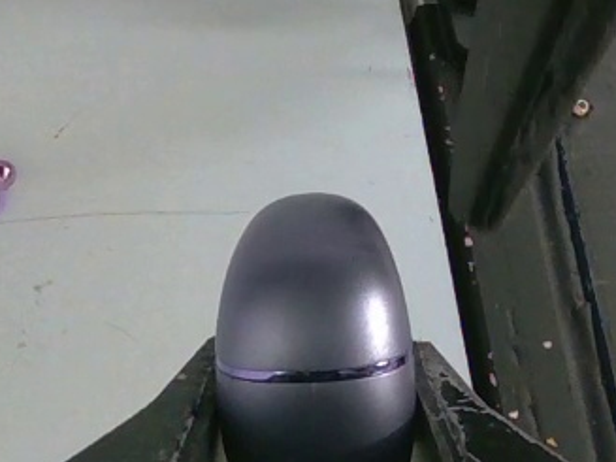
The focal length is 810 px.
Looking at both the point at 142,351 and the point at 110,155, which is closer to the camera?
the point at 142,351

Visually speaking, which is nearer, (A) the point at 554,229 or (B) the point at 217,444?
(B) the point at 217,444

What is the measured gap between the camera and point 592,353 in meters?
0.380

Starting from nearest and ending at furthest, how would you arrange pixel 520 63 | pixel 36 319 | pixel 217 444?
pixel 520 63
pixel 217 444
pixel 36 319

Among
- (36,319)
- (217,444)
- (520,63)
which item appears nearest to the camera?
(520,63)

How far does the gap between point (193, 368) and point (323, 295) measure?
3.1 cm

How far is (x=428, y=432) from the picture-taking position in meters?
0.104

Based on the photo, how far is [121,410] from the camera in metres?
0.332

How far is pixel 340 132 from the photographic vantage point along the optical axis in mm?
395

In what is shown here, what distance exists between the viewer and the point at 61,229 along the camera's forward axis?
1.156 feet

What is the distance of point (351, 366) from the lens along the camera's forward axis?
0.101 metres

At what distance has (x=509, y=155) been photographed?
101 millimetres

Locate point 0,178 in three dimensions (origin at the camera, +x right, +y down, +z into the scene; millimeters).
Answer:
(-129, -22, 346)

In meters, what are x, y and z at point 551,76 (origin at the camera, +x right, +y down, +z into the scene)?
(0.028, -0.018, 0.092)

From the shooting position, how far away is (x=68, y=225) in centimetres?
35.4

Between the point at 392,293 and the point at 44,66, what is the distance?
0.307 meters

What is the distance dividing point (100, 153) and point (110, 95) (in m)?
0.030

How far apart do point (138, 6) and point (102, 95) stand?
0.051m

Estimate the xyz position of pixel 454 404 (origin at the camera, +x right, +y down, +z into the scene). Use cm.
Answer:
(2.0, 2.3, 10.8)

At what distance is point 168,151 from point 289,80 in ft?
0.232

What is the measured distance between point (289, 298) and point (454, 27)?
0.343 meters

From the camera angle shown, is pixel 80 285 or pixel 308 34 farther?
pixel 308 34

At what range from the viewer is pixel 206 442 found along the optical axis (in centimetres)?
10.6
